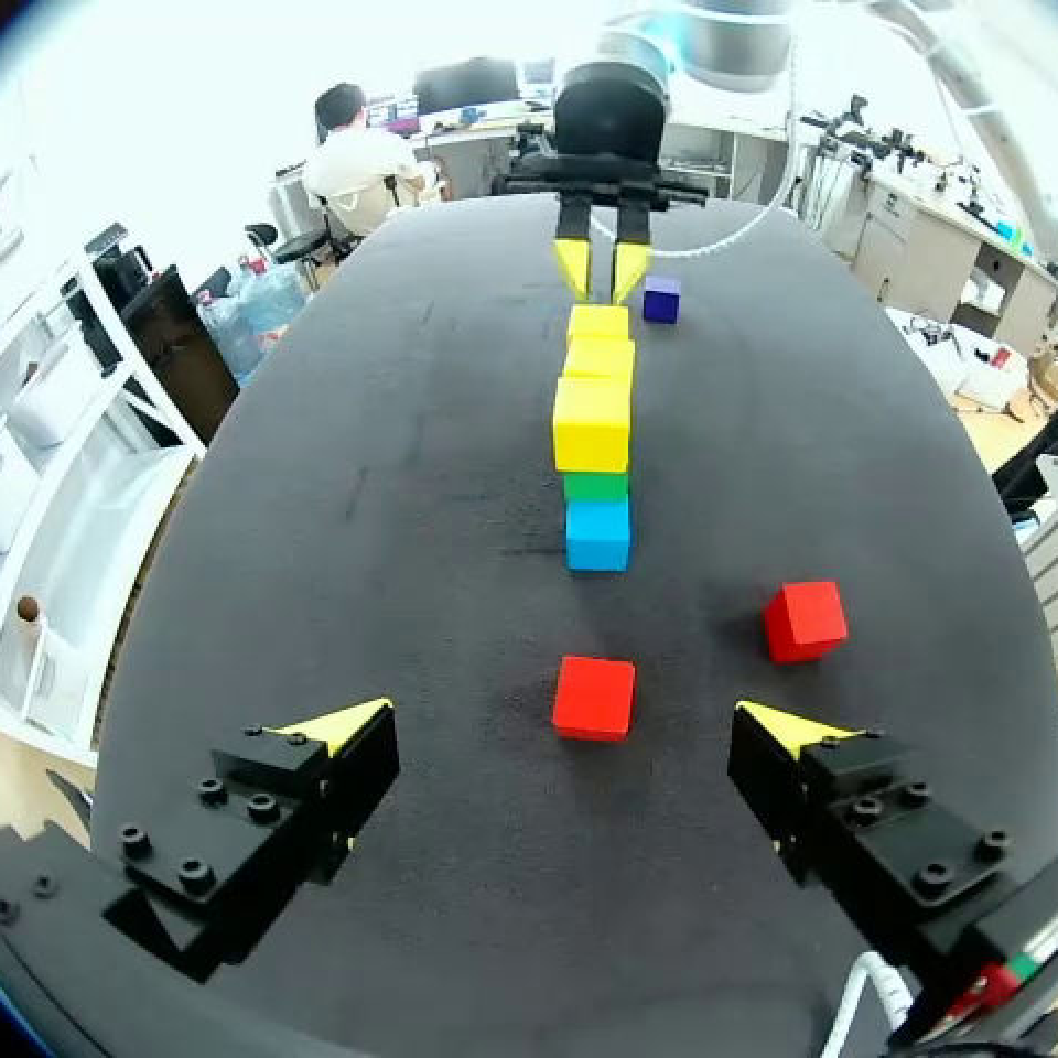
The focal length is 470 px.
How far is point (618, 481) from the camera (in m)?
0.212
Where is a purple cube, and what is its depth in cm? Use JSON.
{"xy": [660, 292], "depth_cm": 34.3}
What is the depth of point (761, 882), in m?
0.152
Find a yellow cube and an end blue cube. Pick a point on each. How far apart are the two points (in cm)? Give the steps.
Yellow cube: at (591, 419), depth: about 17.8 cm
End blue cube: at (596, 523), depth: about 22.2 cm
Difference in the image plane: about 3.9 cm
Depth difference = 22.2 - 17.8 = 4.4 cm
Straight-line distance = sqrt(difference in the image plane^2 + depth difference^2) = sqrt(3.9^2 + 4.4^2) = 5.9 cm
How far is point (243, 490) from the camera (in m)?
0.290
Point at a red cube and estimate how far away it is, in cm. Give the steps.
Position in the image: (596, 688)
Opposite edges: (555, 695), (632, 704)
Size in pixels = sqrt((632 - 555)^2 + (704 - 695)^2) = 78 px
Actual size: about 3.1 cm
Distance from the camera = focal length * actual size / size in pixels = 470 * 3.1 / 78 = 18.7 cm
